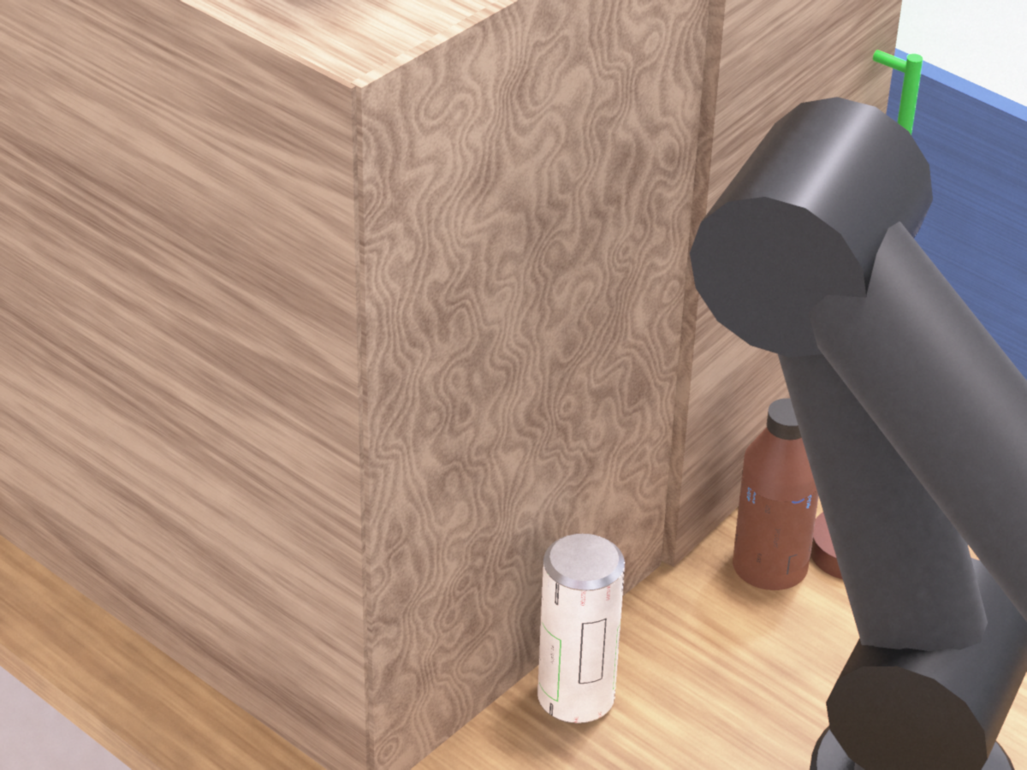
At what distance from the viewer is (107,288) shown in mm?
1490

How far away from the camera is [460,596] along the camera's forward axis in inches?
60.82

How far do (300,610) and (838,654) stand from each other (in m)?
0.405

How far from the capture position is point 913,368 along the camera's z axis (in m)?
1.270

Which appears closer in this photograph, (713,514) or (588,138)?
(588,138)

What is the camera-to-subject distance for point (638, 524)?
1.697 m

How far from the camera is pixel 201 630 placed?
1620mm

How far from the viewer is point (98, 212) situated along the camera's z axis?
145.4 cm

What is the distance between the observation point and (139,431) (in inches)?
60.94

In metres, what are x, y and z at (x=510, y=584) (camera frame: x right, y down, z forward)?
(-0.002, 0.133, 1.589)

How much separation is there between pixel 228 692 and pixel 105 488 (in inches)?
6.41

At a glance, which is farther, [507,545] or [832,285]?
[507,545]

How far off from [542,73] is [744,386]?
0.433m

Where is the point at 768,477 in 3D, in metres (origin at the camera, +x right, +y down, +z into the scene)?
(0.178, 0.065, 1.674)

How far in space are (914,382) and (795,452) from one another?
15.85 inches

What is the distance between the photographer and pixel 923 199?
4.429 ft

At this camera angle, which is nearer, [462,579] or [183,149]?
[183,149]
